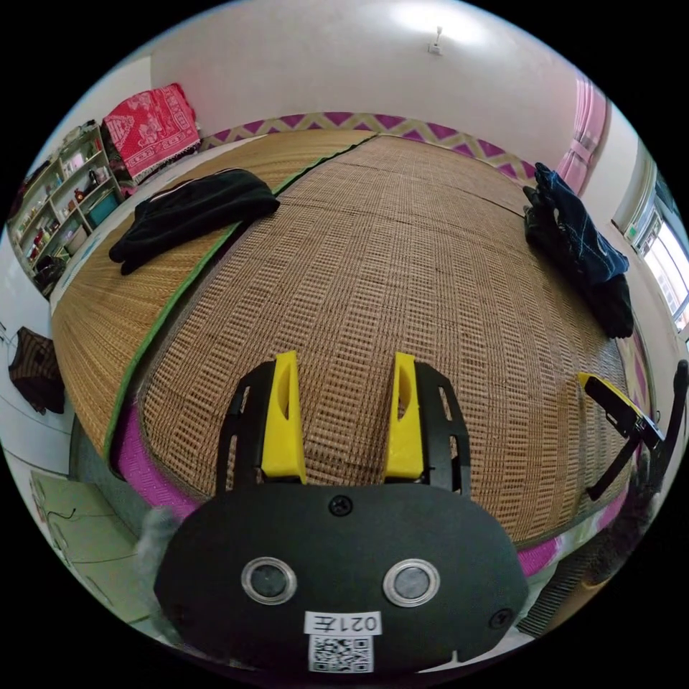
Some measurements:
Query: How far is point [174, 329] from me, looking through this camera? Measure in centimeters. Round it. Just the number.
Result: 20
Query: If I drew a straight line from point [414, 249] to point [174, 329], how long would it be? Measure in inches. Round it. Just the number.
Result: 14
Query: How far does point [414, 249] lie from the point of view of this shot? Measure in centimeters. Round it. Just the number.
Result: 27
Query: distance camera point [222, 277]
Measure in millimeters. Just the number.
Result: 237
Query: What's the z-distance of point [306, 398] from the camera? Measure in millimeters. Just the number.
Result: 175
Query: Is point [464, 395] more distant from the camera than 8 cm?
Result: yes
